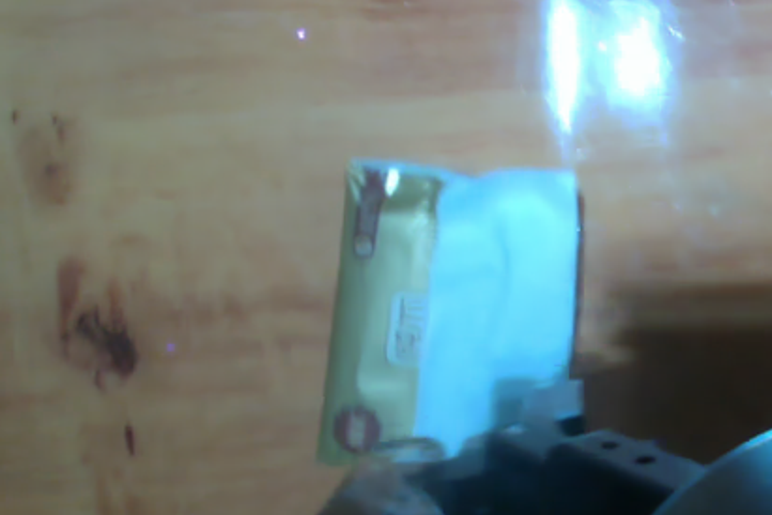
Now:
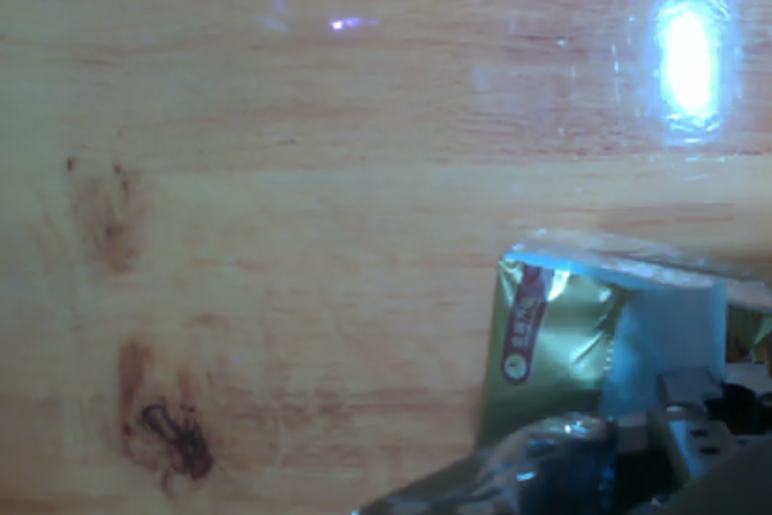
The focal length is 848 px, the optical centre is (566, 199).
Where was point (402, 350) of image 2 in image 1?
[290, 257]
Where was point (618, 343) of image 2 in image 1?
[439, 220]
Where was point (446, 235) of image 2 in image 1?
[322, 162]
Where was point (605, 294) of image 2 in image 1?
[427, 185]
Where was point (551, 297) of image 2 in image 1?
[388, 191]
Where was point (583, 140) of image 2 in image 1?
[429, 80]
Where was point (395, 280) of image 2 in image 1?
[282, 201]
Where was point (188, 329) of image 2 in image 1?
[114, 249]
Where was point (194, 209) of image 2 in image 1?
[116, 150]
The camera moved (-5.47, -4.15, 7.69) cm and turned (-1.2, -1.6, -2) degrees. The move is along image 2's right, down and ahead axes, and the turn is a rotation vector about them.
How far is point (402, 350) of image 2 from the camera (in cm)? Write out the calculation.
In image 1: (290, 257)
Lens distortion: small
Corrected for the turn = (290, 257) rotated by (1.2, 1.6, 2) degrees = (315, 230)
Parallax in y = 230 - 350 = -120 px
Pixels from centre = 230 - 199 = 31 px
Depth = (focal length * move down - pixels from centre * move ahead) / parallax = (848 * (-4.15) - 31 * 7.69) / (-120) = (-3519.2 - 238.39) / (-120) = -3757.59 / (-120) = 31.3 cm
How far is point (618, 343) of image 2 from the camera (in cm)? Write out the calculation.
In image 1: (439, 220)
Lens distortion: small
Corrected for the turn = (439, 220) rotated by (1.2, 1.6, 2) degrees = (463, 198)
Parallax in x = 463 - 618 = -155 px
Pixels from centre = 463 - 566 = -103 px
Depth = (focal length * move right - pixels from centre * move ahead) / parallax = (848 * (-5.47) - (-103) * 7.69) / (-155) = (-4638.56 - (-792.07)) / (-155) = -3846.49 / (-155) = 24.8 cm
